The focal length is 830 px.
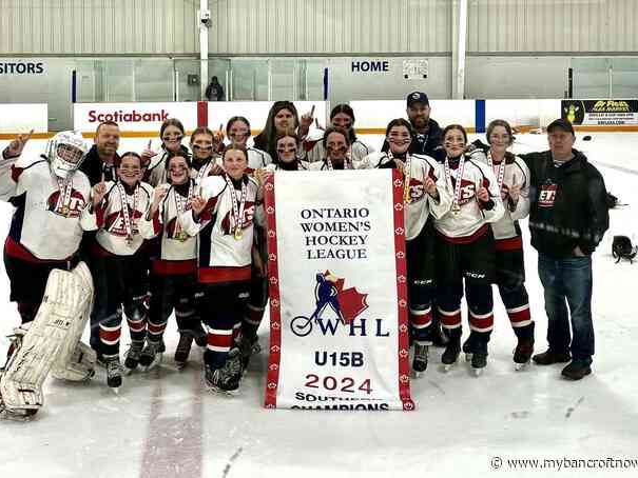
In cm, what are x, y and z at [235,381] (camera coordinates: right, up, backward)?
(-38, -65, -379)

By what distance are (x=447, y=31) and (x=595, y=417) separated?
17.1 metres

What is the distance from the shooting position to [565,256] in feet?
13.3

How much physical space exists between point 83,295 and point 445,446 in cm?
168

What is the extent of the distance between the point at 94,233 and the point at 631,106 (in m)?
14.6

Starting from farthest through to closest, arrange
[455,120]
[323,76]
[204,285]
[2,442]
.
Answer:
[323,76] > [455,120] > [204,285] > [2,442]

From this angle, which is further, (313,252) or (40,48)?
(40,48)

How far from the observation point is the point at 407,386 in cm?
369

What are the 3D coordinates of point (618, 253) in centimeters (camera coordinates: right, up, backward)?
(231, -11, -650)

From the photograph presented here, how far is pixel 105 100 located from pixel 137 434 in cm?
1514

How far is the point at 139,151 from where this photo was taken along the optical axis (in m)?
12.4

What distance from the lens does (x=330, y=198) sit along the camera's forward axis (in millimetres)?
3778

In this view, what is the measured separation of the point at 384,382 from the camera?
3699 millimetres

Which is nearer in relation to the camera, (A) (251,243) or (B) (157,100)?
(A) (251,243)

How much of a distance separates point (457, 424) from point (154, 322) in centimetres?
160

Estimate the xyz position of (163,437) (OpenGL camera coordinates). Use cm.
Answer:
(-62, -79, -329)

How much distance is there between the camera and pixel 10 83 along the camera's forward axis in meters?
18.9

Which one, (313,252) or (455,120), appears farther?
(455,120)

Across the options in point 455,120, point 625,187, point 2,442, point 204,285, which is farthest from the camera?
point 455,120

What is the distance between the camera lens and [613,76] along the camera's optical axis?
18.1m

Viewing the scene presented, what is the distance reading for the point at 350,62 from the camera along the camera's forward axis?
19497 millimetres

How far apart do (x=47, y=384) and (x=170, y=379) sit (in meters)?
0.58

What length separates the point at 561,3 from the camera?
64.5 feet
